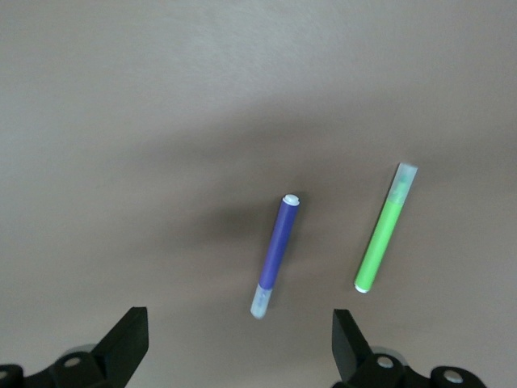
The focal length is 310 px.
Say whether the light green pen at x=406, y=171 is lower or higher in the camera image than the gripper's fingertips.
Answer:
Higher
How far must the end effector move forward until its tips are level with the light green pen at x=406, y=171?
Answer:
11.8 centimetres
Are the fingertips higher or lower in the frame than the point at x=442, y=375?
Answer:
Higher
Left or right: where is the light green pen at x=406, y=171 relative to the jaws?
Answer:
Right
